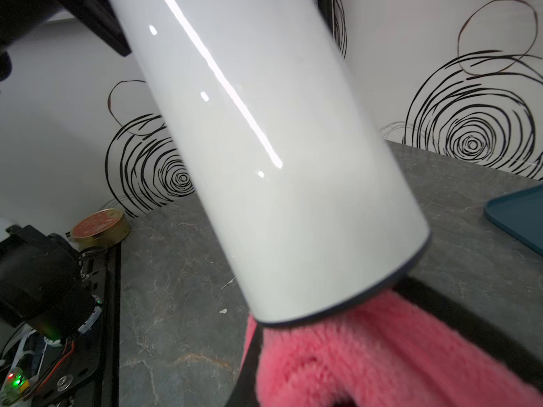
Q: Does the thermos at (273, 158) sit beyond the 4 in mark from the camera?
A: no
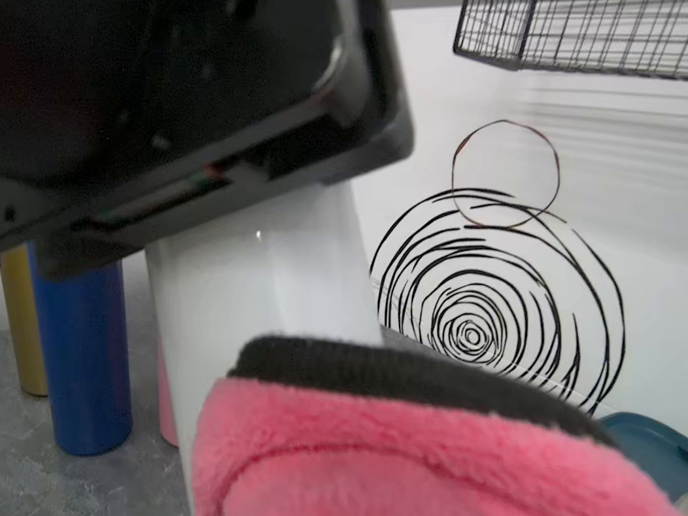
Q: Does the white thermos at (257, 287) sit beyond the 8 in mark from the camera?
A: no
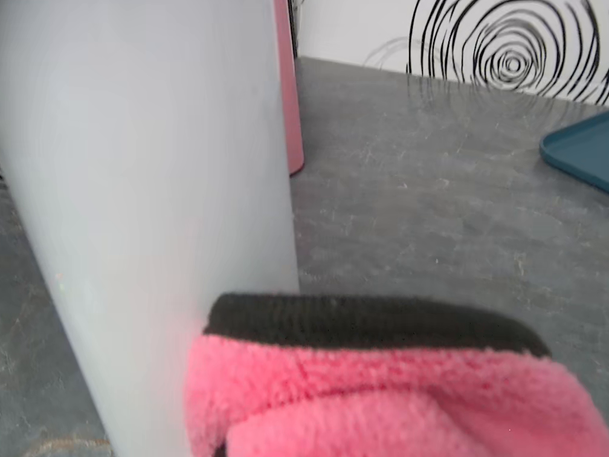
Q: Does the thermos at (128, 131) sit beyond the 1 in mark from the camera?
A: yes
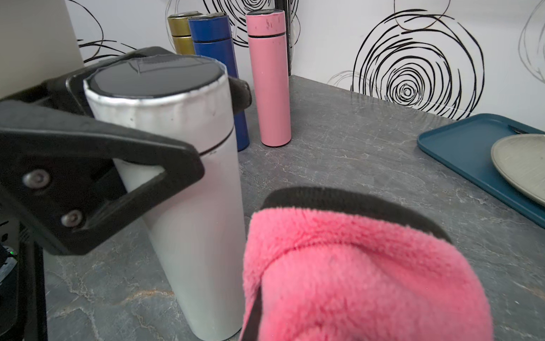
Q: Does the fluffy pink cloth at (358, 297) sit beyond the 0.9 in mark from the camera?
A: yes
